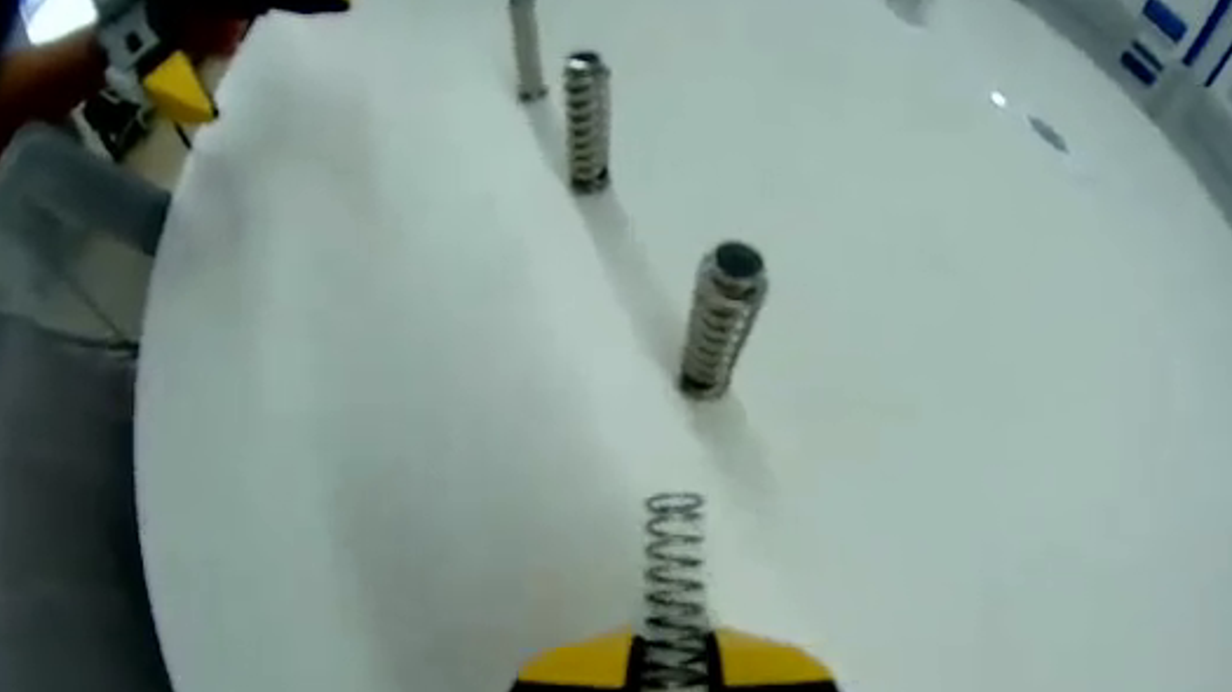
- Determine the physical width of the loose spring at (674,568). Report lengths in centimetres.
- 1.7 cm
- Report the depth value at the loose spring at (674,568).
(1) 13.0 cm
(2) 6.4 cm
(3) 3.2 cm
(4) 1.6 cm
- 1
